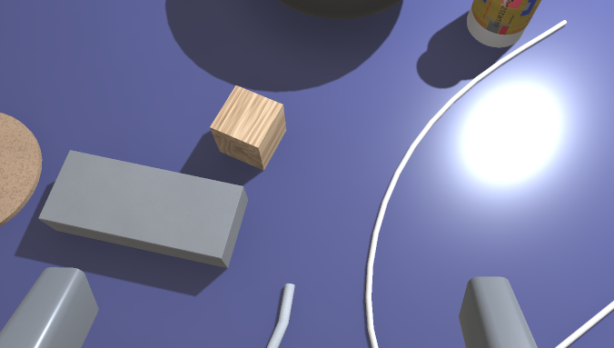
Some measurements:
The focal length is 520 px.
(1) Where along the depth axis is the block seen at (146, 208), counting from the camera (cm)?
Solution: Somewhere near 31 cm.
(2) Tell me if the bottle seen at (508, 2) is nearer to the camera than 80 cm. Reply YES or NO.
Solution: YES
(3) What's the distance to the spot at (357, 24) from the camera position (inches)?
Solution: Somewhere near 16 in.
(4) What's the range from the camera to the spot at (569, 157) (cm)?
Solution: Depth: 35 cm.
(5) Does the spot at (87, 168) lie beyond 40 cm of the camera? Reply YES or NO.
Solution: NO
